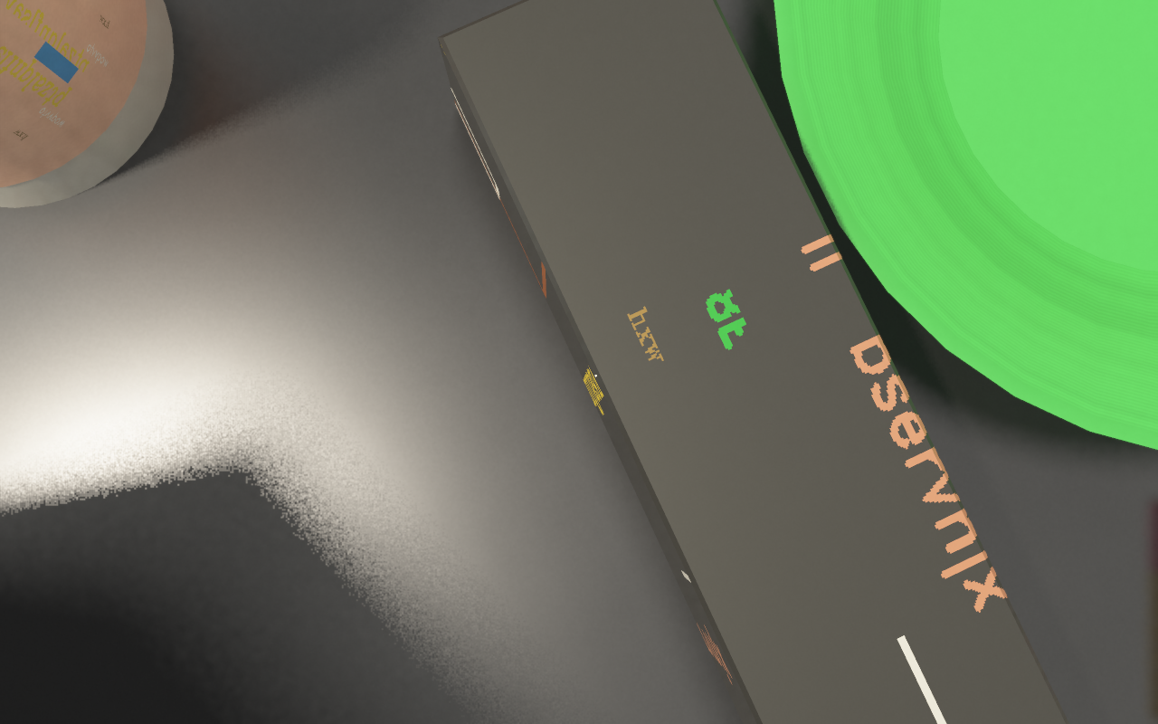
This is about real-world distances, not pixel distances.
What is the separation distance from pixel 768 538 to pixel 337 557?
0.282 ft

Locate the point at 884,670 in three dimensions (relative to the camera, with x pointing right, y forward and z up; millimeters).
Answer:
(49, 179, -50)

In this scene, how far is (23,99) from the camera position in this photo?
0.590 feet

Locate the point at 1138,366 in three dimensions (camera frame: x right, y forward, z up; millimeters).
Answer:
(105, 207, -1)

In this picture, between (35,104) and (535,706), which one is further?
(535,706)

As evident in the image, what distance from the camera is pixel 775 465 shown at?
18.1 centimetres

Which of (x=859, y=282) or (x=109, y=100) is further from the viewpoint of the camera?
(x=859, y=282)

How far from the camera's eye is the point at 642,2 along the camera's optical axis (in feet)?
0.616

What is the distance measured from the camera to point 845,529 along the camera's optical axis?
180mm

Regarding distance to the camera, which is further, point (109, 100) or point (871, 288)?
point (871, 288)

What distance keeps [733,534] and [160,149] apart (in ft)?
0.449

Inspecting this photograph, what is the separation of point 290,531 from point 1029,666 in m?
0.135

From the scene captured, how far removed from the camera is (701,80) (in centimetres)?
18.7

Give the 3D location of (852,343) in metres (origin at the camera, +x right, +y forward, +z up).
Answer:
(0.046, 0.183, 0.003)

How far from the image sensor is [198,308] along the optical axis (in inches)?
8.61

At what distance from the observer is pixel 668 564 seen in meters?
0.216

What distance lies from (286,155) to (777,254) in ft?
0.336

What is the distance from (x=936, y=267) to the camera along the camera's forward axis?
0.206 meters

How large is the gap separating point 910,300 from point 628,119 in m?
0.062

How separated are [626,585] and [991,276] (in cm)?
9.2

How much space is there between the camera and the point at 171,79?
0.223 m
